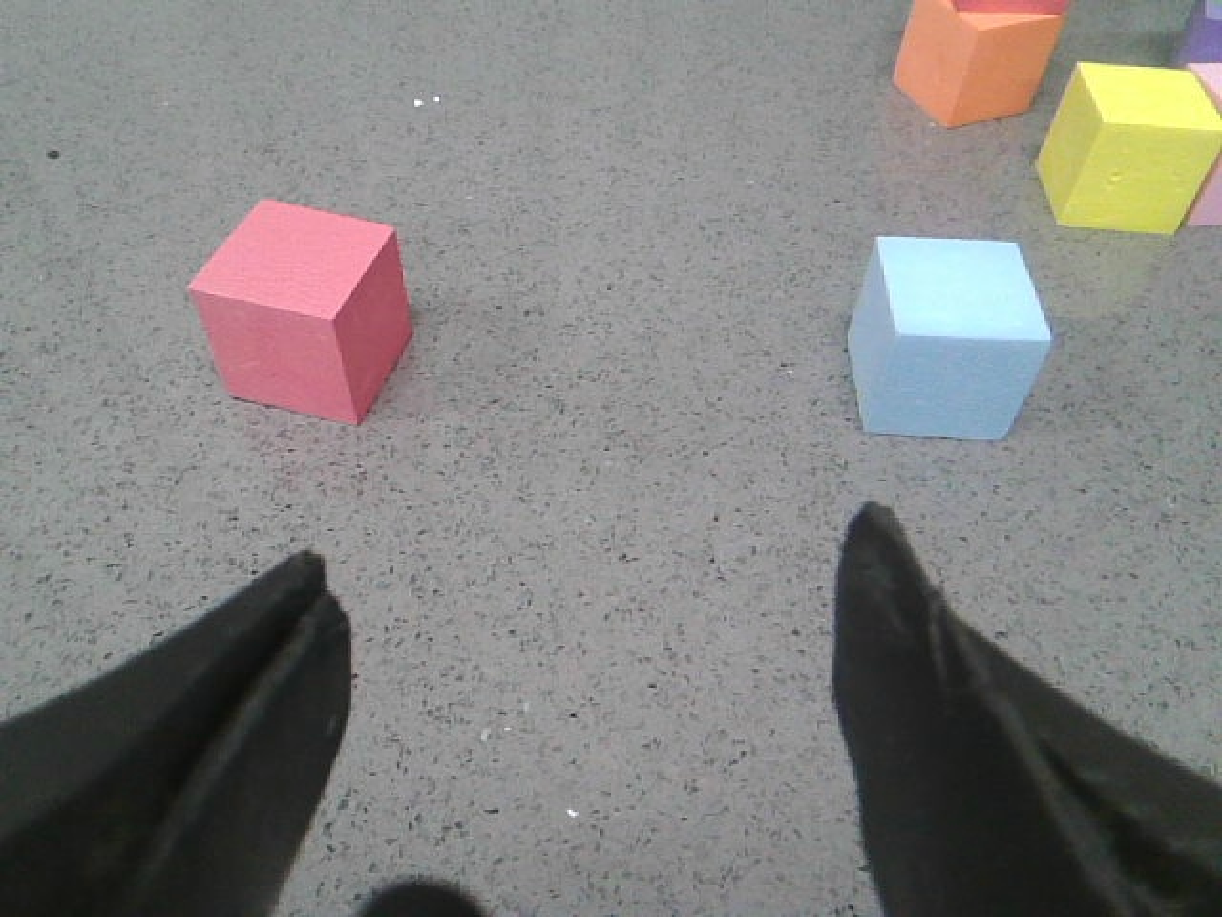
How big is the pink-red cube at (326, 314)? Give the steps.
Physical size ≈ 9.5 cm
Edge pixels: (192, 283), (411, 334)
Size in the image = sqrt((411 - 192)^2 + (334 - 283)^2) = 225 px
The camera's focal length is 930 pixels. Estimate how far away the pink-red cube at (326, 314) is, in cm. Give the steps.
Distance from the camera = focal length * physical size / size in the image = 930 * 9.5 / 225 = 39.3 cm
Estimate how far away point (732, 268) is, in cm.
47.3
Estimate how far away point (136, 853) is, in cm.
7.2
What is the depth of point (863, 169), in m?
0.53
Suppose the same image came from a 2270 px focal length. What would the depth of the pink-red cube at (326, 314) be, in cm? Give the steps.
Distance from the camera = focal length * physical size / size in the image = 2270 * 9.5 / 225 = 95.8 cm
